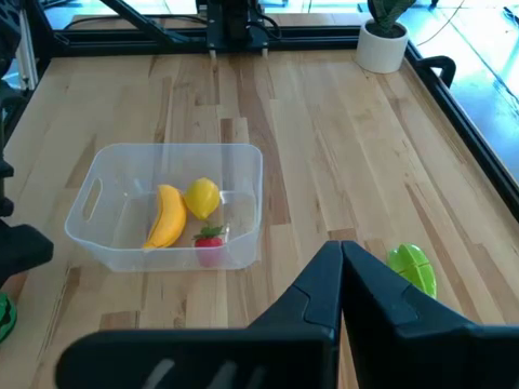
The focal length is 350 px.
Prompt: Which way should the gripper move sideways to bump into the yellow banana, left or right, from the camera's view?
Response: left

Prompt: If the camera swivels sideways, in which direction, right or left, is the yellow banana lost before it is ever centred?
Response: right

